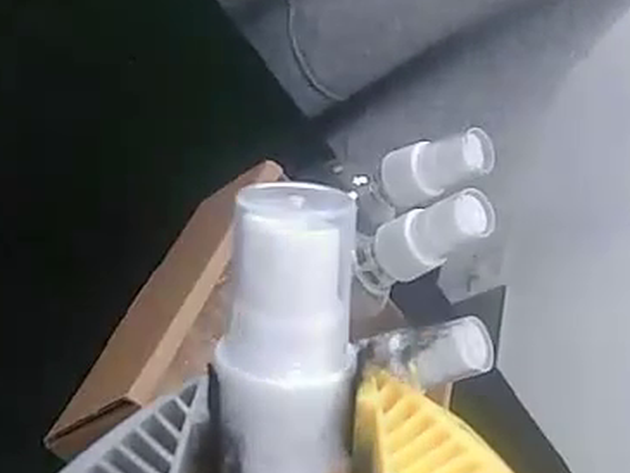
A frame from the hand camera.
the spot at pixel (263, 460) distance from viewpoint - 12.0 cm
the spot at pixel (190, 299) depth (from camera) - 29.1 cm
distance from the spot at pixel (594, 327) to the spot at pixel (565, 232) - 21.2 cm
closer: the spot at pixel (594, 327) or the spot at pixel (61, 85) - the spot at pixel (61, 85)
